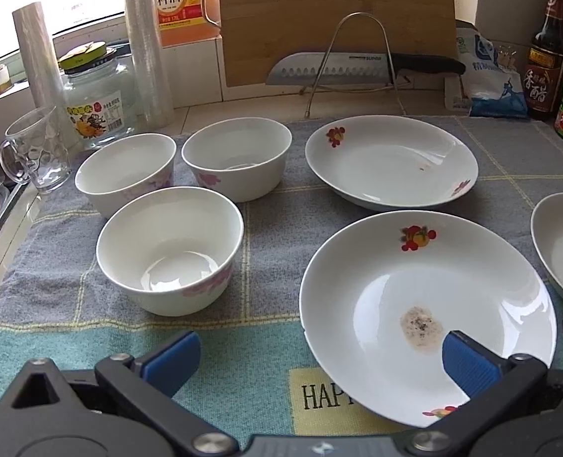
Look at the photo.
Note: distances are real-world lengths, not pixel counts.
Input: Give me the direct distance from the point at [310, 44] to the point at [203, 183]. Round it.
Output: Just about 27 centimeters.
Input: Let me check the distance from the point at [443, 161] to the point at [402, 364]. Round it.
Output: Somewhere around 26 centimeters.
Input: Tell which is farther away: the point at [271, 44] or the point at [203, 183].
Output: I think the point at [271, 44].
Input: How far away from the viewer does the point at [125, 121] sit? Round it.
Output: That's 50 centimeters.
Input: Checking: how far is the point at [443, 161] from my camera right now? Round it.
Output: Somewhere near 39 centimeters.
